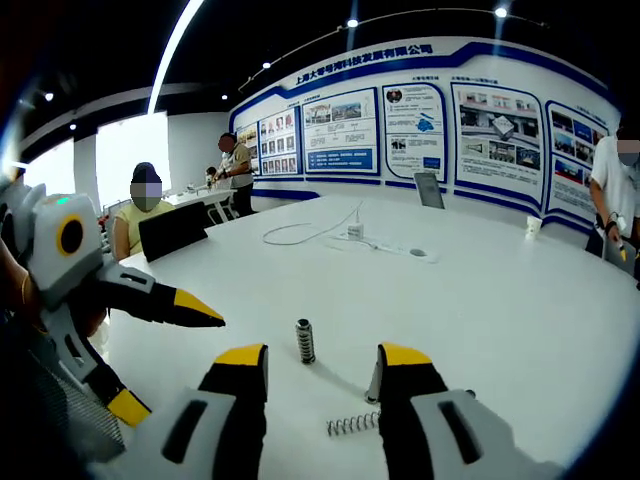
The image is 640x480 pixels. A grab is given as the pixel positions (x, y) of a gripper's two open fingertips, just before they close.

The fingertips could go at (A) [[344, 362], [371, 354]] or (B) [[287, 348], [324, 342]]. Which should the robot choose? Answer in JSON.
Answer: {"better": "B", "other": "misses"}

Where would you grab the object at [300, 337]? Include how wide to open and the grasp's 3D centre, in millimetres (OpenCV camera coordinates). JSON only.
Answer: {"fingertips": [[291, 346], [319, 341]], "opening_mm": 29, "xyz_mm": [-18, 98, 196]}

